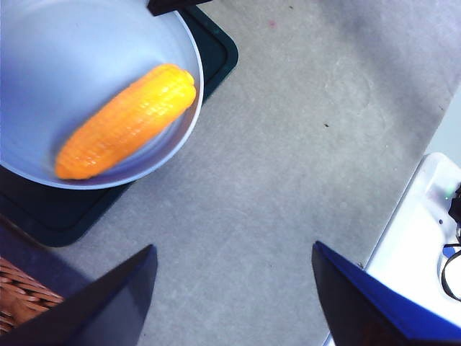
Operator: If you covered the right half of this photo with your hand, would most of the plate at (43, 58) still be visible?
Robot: yes
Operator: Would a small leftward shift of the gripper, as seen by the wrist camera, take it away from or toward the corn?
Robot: toward
